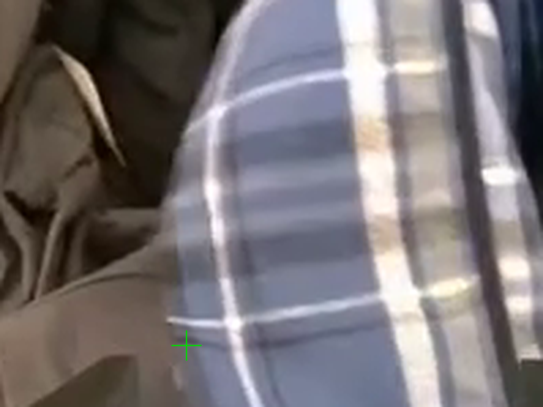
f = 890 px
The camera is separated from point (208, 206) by 14.8 cm.
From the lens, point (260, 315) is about 14.7 cm away.
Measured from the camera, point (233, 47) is 15.7 cm away.
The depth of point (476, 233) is 14.3 cm.
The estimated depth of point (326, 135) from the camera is 14.4 cm.
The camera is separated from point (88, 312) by 25.0 cm.
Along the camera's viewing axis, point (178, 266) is 15.1 cm out.
